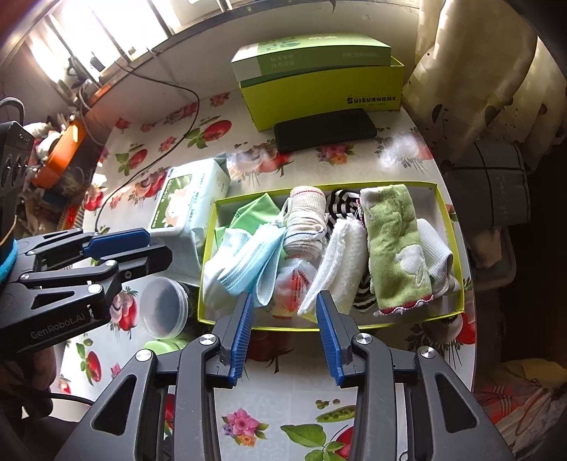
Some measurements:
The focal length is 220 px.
Prompt: In the photo, does the green cloth at pixel [255, 212] lie right or left of the green towel at pixel [396, 248]?
Response: Left

Prompt: Toward the black phone: does the green towel at pixel [396, 248] go closer to the camera or farther from the camera?
Response: Farther

Prompt: Does the rolled bandage come in wider than 1.9 centimeters? Yes or no?
Response: Yes

Prompt: As the image shows it, is the green towel at pixel [396, 248] left or right of the rolled bandage?
Response: Right

Prompt: In camera depth, does carrying the pale blue face mask to the yellow-green box at pixel [319, 95] take it farther from the lens or closer to the lens?
Response: Farther

Prompt: Along the horizontal axis of the image, is the folded white cloth at pixel [337, 262] left or right of the pale blue face mask?
Response: Right

Prompt: Answer up or down. In the frame, which way is the black phone from the rolled bandage?
Response: Up

Prompt: Up or down in the image: which way must the black phone move to reach the green towel at pixel [396, 248]?
Response: Down

